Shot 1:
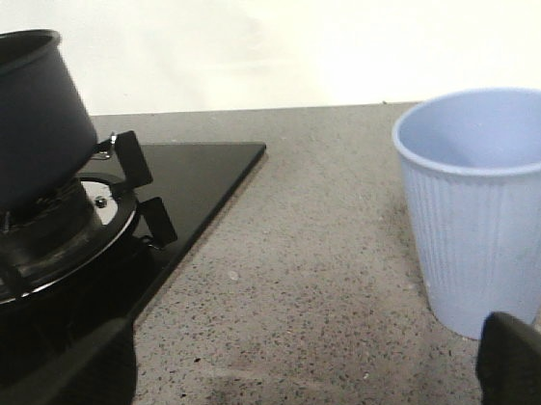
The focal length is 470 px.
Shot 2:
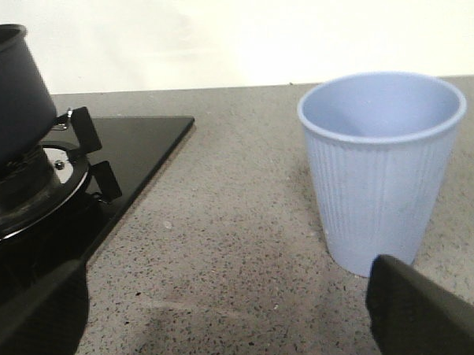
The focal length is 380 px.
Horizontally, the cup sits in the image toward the right.
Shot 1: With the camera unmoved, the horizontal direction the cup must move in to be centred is left.
